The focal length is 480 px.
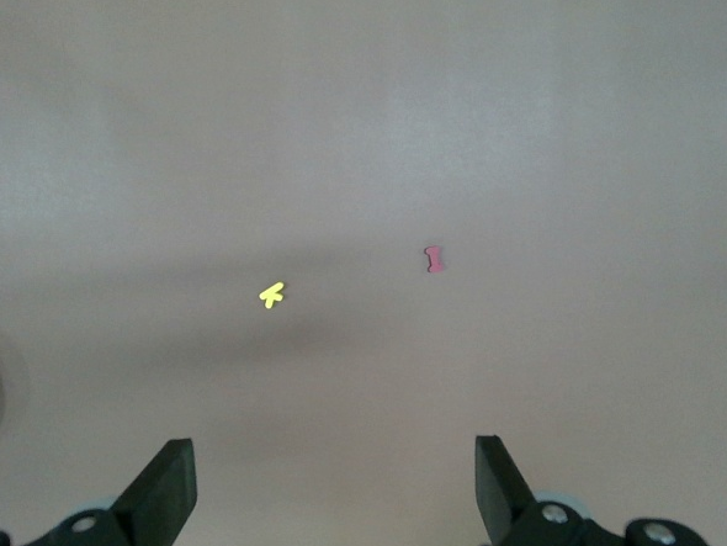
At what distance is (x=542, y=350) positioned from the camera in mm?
616

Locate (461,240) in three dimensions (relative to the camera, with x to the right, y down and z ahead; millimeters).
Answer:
(122, -40, 593)

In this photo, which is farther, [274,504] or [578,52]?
[274,504]

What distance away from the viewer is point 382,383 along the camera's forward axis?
2.052 feet

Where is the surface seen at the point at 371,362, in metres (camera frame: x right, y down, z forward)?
(0.011, 0.117, 0.621)

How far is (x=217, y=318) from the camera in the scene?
0.613 m

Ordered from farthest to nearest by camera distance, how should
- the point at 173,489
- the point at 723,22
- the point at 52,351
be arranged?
the point at 52,351
the point at 723,22
the point at 173,489

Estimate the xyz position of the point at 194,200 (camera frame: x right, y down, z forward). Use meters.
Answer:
(-0.209, -0.090, 0.589)

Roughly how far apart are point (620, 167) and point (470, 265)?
0.218 metres

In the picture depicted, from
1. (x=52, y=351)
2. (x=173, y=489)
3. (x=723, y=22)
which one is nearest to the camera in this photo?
(x=173, y=489)

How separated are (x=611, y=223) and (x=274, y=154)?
0.425 meters

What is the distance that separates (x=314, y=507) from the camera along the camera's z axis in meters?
0.656

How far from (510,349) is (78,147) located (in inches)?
23.49

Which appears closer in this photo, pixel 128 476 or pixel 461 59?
pixel 461 59

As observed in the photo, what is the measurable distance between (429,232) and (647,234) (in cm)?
27.3

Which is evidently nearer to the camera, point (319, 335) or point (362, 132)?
point (362, 132)

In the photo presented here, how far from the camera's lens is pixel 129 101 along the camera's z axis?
570 millimetres

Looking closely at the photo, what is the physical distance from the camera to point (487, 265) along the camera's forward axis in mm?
598

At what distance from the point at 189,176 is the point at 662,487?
751 millimetres

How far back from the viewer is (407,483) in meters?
0.649

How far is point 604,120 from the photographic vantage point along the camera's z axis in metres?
0.567

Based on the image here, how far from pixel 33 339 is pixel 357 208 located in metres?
0.456

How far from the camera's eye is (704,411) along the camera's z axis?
0.628 metres
